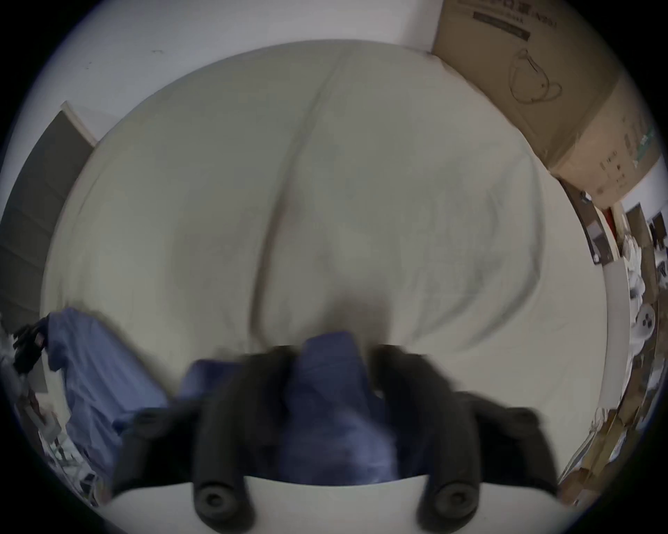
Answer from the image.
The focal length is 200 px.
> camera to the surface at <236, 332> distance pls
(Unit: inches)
4.1in
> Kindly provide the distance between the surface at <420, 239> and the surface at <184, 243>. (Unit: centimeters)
16.9cm
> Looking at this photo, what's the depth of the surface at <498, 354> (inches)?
3.9in
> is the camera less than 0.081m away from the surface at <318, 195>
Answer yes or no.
no
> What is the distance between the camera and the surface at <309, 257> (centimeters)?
11.7cm
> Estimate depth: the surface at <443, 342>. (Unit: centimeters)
10.2cm
